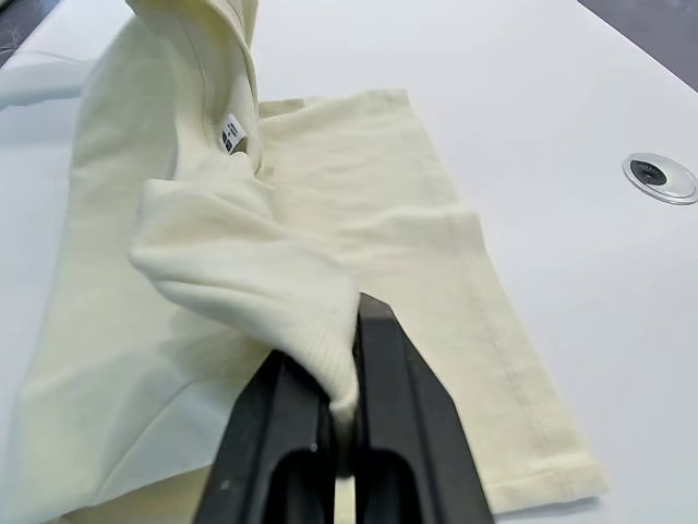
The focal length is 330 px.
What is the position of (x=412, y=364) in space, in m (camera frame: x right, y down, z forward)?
(0.012, 0.016, 0.063)

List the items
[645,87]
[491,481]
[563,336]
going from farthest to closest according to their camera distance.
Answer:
[645,87] > [563,336] > [491,481]

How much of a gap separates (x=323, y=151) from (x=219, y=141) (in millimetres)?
81

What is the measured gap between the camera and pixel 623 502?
13.5cm

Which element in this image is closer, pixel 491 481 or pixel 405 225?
pixel 491 481

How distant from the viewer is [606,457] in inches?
5.70

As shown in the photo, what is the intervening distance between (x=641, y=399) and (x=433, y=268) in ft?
0.388

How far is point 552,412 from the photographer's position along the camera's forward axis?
0.507 feet

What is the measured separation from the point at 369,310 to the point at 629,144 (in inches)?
13.05

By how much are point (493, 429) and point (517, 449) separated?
1.2cm

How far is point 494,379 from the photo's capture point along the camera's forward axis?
157 mm

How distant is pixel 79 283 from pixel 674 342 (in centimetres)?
32.5

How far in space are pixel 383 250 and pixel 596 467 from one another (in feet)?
0.467

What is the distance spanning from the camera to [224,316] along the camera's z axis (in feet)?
0.218

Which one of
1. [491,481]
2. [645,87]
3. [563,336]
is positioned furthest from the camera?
[645,87]

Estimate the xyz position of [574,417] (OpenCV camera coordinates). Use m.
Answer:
(0.106, 0.064, 0.154)

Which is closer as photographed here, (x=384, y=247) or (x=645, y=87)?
(x=384, y=247)

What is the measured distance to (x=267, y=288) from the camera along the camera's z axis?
69 millimetres

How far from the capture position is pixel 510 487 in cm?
13.6

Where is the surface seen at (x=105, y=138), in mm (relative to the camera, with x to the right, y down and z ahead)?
(-162, -95, 221)

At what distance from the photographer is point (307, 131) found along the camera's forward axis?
0.265 meters

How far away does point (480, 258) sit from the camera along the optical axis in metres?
0.200
